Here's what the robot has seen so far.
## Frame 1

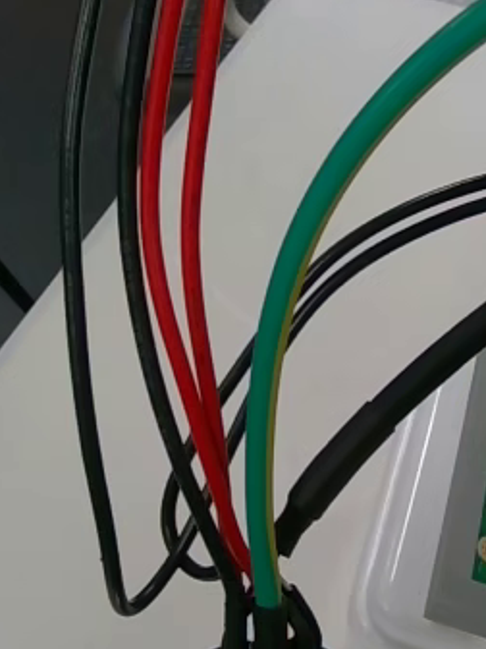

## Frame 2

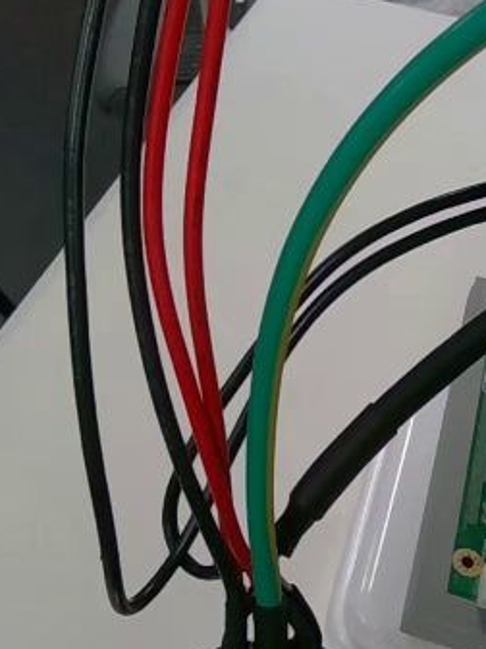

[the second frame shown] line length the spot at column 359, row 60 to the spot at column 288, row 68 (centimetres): 8
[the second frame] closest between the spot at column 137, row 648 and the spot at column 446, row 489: spot at column 446, row 489
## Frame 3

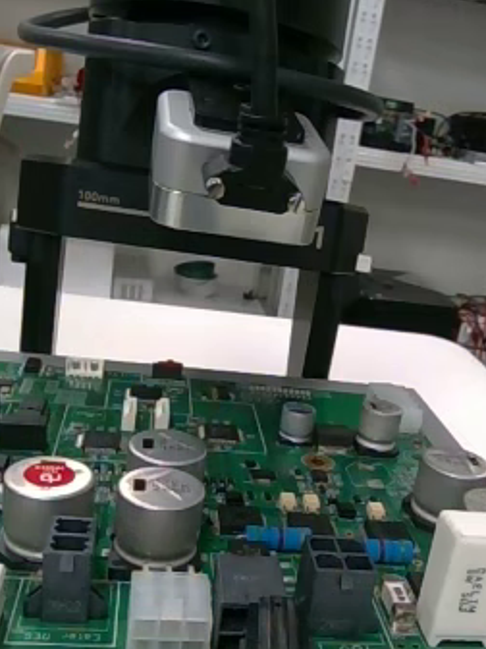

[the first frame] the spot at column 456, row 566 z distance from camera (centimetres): 23
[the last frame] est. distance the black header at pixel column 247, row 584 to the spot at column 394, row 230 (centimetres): 297
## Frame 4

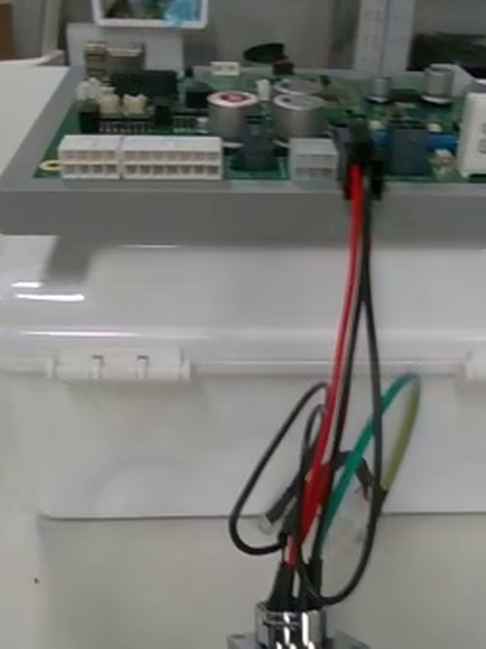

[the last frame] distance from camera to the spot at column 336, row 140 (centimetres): 26
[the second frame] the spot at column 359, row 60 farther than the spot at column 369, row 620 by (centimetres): 51
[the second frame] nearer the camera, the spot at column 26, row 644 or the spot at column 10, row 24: spot at column 26, row 644
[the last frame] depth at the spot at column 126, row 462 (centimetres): 31
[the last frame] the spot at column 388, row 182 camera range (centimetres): 25
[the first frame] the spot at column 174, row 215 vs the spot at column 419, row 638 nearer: spot at column 419, row 638
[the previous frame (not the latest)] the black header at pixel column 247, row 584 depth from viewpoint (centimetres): 14
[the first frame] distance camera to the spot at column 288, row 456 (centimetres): 42
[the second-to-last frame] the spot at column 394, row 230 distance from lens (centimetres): 302
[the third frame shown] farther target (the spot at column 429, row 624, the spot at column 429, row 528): spot at column 429, row 528
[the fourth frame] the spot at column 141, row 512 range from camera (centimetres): 32
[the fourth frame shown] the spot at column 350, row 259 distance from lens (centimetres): 24
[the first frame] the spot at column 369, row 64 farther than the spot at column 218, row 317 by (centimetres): 25
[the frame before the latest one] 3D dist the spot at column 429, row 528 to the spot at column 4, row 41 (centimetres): 300
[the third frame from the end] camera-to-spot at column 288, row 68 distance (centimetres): 75
